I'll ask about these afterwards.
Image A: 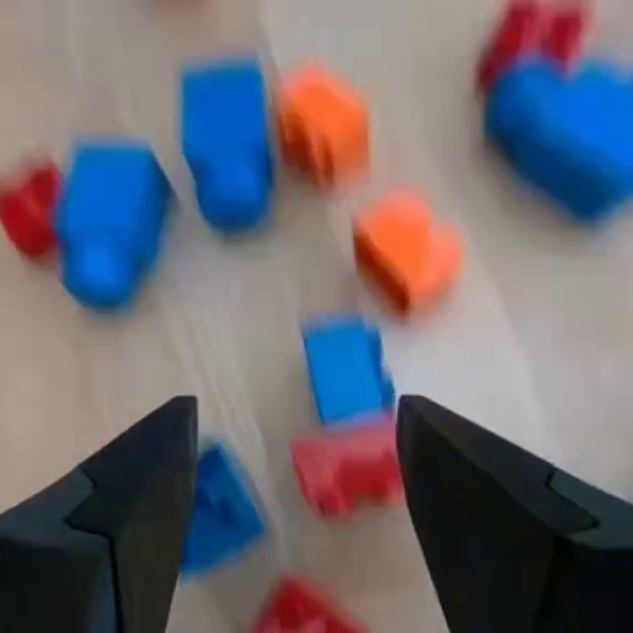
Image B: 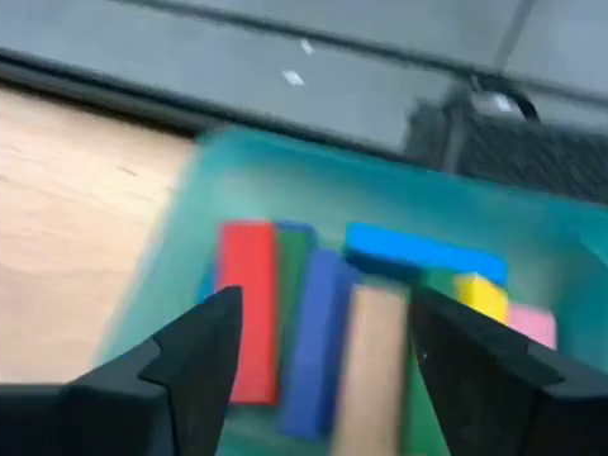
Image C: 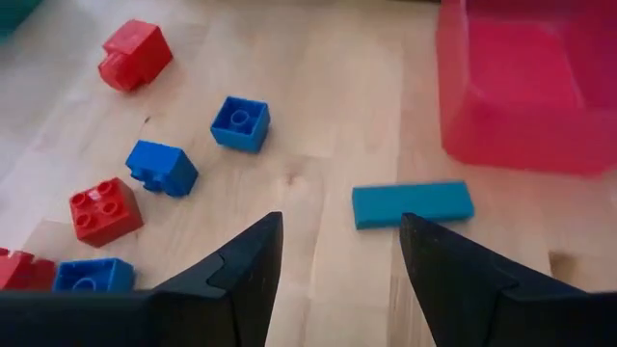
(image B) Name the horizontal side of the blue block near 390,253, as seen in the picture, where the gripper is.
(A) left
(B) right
(A)
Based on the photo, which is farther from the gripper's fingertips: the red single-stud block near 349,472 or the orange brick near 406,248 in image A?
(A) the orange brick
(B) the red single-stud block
(A)
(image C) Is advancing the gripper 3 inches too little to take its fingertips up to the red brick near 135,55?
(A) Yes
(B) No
(A)
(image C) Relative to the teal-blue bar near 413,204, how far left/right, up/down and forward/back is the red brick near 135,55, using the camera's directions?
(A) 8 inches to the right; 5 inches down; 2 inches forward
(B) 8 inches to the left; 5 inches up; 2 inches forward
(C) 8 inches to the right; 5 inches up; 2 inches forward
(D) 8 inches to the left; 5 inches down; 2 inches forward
(B)
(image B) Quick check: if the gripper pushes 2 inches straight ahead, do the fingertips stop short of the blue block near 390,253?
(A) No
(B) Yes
(B)
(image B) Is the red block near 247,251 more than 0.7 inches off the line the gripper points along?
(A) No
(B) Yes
(B)
